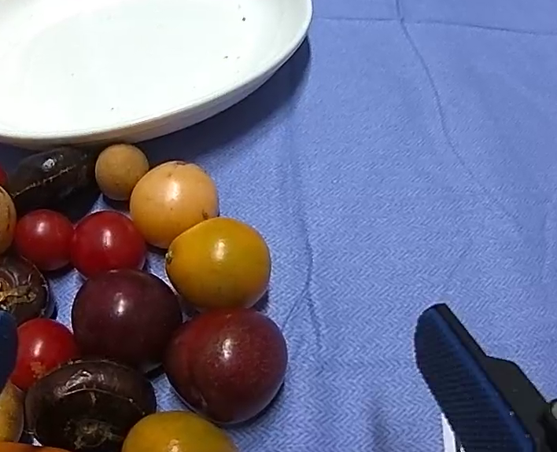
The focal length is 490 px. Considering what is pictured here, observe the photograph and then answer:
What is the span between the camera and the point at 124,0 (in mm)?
339

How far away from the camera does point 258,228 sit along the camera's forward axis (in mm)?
217

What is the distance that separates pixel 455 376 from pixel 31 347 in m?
0.13

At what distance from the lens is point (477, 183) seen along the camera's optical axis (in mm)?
235

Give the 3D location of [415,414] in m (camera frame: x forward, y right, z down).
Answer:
(0.166, 0.052, 0.070)

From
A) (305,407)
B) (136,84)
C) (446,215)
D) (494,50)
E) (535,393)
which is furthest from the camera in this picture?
(494,50)

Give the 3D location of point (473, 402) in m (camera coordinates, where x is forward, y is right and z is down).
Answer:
(0.087, 0.040, 0.036)

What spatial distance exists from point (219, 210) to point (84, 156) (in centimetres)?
6.7

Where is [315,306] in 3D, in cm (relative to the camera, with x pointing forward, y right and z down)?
(19.3, 1.5, 3.2)

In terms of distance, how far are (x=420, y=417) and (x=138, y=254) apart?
126mm

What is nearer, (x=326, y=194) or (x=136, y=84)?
(x=326, y=194)

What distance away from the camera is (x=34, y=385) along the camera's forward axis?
0.13 m

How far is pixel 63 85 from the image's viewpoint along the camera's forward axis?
27.1cm

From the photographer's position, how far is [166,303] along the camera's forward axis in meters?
0.16

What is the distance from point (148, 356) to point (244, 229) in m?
0.06

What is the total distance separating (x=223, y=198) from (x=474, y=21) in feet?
0.86

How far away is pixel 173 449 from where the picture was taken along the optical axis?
126mm

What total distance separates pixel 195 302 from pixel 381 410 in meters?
0.08

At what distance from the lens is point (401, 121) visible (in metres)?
0.26

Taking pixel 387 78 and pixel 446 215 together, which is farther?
pixel 387 78

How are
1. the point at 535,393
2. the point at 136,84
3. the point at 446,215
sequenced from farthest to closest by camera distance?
the point at 136,84
the point at 446,215
the point at 535,393

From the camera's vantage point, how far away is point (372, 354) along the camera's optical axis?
7.15 inches

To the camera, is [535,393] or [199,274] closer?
[535,393]
